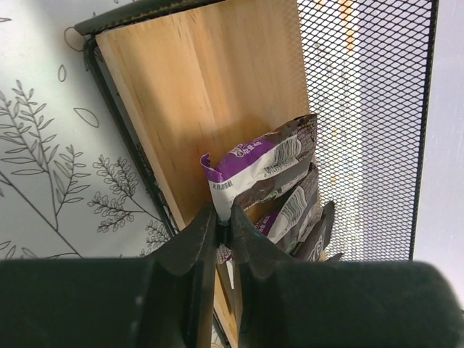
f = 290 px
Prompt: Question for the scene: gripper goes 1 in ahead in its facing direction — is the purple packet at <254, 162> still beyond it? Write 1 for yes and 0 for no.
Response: 0

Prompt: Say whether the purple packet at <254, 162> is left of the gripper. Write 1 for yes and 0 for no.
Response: 0

